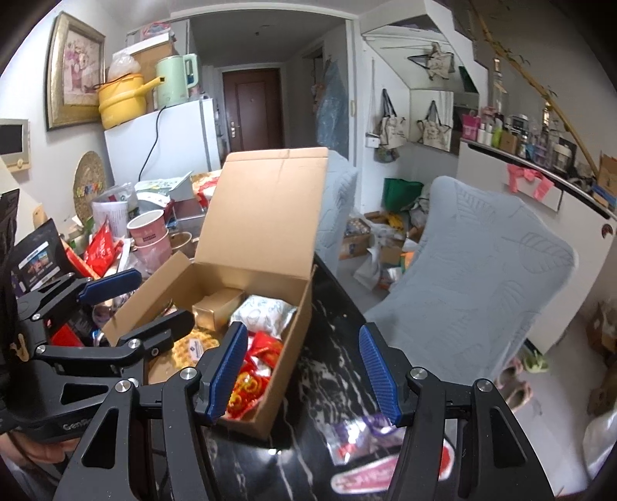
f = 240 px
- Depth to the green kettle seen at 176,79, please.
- 645 mm.
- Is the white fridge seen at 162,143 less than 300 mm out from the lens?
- No.
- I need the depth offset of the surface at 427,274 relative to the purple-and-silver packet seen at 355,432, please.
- 362 mm.
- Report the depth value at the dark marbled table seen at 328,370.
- 328 mm.
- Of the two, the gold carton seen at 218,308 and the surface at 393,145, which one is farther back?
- The surface at 393,145.
